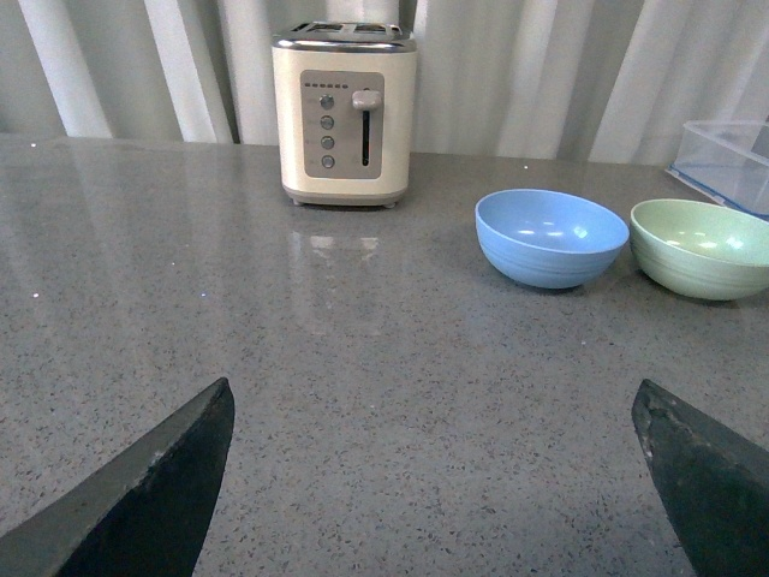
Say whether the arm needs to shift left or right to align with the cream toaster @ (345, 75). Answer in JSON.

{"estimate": "left"}

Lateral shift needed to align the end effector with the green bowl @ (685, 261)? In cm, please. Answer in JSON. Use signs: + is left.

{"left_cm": -24.0}

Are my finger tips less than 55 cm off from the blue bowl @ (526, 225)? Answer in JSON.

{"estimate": true}

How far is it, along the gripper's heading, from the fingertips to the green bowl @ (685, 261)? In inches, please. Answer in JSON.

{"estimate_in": 10.9}

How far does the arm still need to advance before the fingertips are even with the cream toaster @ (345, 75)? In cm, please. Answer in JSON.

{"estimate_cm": 44.1}

